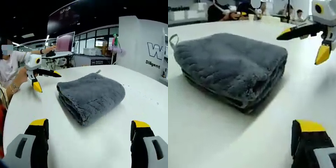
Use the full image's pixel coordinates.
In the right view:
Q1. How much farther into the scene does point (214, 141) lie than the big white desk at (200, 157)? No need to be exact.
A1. Approximately 23 millimeters.

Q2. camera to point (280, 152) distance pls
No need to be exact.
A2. Approximately 144 millimeters.

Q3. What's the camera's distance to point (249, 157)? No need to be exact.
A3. Approximately 134 millimeters.

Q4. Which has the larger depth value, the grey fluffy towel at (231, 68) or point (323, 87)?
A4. Point (323, 87).

